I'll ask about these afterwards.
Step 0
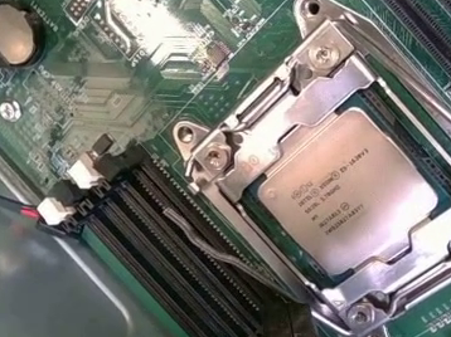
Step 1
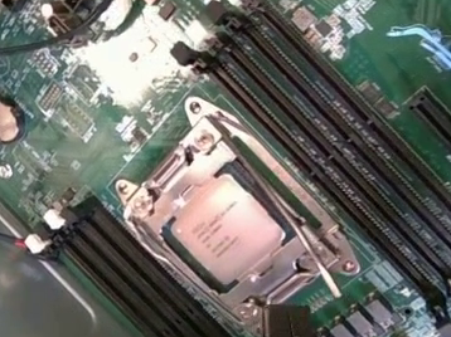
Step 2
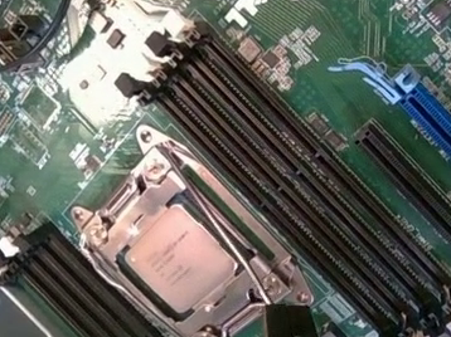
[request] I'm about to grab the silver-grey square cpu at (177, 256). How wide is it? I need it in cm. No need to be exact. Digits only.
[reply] 4
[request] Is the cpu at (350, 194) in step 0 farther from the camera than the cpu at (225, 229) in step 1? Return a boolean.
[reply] false
